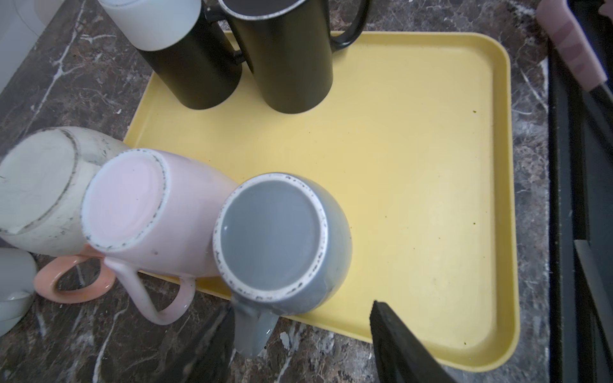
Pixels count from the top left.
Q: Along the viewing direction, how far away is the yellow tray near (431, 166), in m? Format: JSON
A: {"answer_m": 0.192}
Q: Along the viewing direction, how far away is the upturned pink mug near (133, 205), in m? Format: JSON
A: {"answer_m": 0.108}
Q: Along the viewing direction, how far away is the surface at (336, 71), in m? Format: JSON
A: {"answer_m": 0.236}
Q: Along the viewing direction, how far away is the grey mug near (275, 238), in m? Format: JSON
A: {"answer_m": 0.093}
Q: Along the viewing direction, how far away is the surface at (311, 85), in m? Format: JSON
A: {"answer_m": 0.202}
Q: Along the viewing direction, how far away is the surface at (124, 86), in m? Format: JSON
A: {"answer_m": 0.290}
